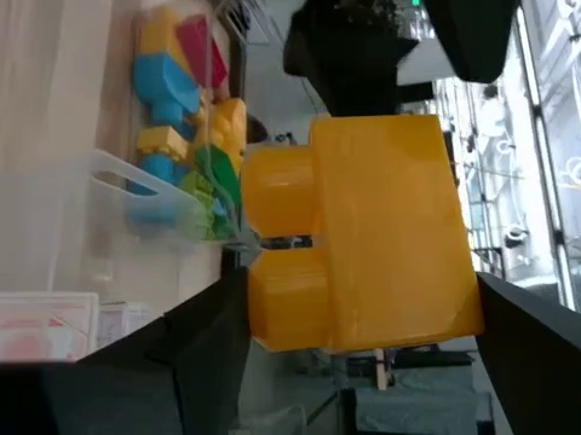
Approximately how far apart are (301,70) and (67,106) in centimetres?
21.2

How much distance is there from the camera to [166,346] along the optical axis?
0.066 meters

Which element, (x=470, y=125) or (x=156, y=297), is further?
(x=470, y=125)

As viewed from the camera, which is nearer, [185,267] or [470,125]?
[185,267]

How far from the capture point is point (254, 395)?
274.4 centimetres

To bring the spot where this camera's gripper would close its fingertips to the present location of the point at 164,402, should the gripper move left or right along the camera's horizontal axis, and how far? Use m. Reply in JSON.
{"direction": "left", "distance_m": 0.039}

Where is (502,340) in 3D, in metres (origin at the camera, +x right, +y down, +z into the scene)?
(0.047, 0.027, 0.082)

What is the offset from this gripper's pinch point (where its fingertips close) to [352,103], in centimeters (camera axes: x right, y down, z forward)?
(0.5, -6.6, 5.3)

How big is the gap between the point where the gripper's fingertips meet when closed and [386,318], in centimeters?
1.8

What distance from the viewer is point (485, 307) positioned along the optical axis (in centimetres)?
8.9

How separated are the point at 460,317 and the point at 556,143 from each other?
472.7 cm

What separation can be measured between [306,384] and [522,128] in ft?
11.901

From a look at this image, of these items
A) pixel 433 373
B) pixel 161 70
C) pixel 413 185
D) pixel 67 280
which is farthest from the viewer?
pixel 433 373

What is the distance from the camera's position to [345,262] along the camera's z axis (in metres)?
0.095

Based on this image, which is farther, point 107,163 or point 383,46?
point 107,163

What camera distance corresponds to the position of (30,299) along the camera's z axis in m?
0.228

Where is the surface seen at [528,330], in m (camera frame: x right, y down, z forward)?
(0.047, 0.022, 0.073)

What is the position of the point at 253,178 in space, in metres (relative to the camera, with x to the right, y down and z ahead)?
(-0.010, -0.011, 0.107)

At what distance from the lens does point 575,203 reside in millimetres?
3551

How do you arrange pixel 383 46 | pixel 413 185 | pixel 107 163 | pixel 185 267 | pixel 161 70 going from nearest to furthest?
1. pixel 413 185
2. pixel 383 46
3. pixel 107 163
4. pixel 161 70
5. pixel 185 267

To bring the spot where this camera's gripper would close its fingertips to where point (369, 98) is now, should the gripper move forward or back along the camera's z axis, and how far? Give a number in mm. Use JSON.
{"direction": "forward", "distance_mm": 55}

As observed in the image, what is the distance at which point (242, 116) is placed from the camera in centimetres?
49.2

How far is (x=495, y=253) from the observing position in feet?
14.165

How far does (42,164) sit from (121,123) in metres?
0.094

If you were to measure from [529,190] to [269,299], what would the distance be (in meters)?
4.884

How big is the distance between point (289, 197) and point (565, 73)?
4.857 m

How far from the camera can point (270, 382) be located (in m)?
3.020
